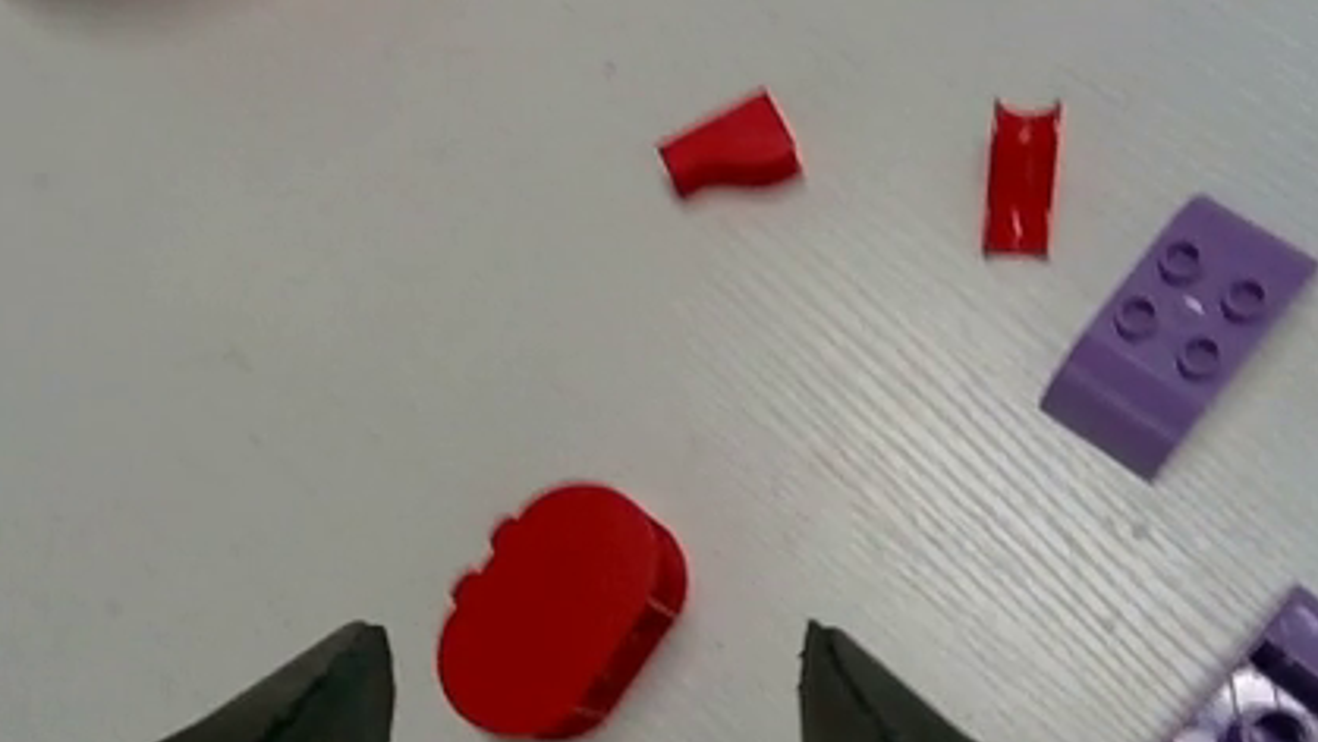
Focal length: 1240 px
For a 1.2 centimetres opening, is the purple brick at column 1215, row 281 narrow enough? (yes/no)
no
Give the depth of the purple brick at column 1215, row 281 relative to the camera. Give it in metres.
0.270 metres
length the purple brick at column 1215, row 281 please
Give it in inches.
2.3 inches
